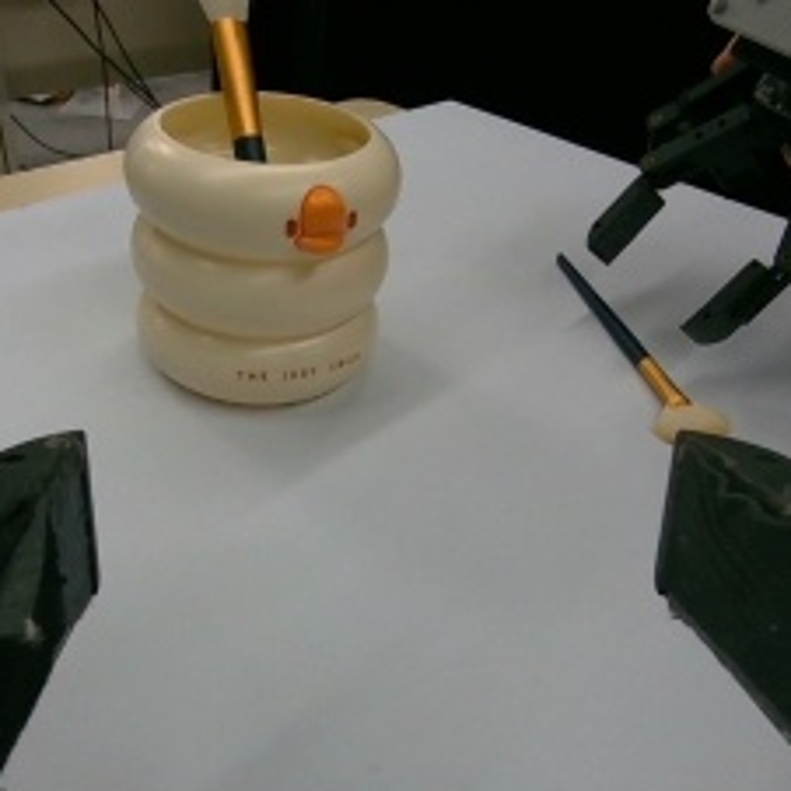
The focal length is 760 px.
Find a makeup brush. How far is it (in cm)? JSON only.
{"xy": [687, 414], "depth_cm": 32.3}
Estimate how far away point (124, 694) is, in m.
0.209
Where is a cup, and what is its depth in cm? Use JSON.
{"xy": [260, 250], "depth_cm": 26.0}
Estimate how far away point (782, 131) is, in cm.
31.9
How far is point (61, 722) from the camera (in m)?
0.202
